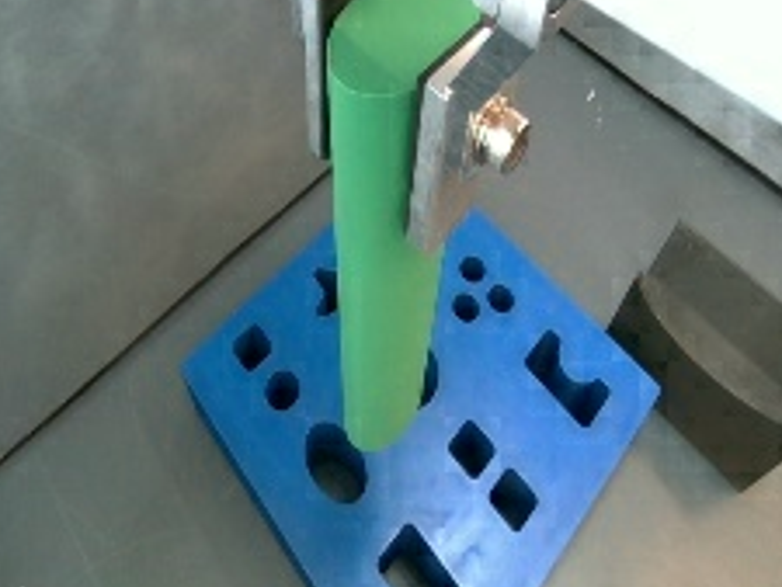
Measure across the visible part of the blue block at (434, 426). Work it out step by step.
Real size ≈ 23.0 cm
Endpoints: (296, 565), (564, 297)
Apparent size = √((564 - 296)² + (565 - 297)²) = 379 px
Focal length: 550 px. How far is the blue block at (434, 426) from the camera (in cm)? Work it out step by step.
Depth = focal length × real size / apparent size = 550 × 23.0 / 379 = 33.4 cm
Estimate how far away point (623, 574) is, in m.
0.356
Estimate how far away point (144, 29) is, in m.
0.410
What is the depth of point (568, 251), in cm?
47.2
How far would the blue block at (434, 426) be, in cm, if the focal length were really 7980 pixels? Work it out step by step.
Depth = focal length × real size / apparent size = 7980 × 23.0 / 379 = 484.3 cm
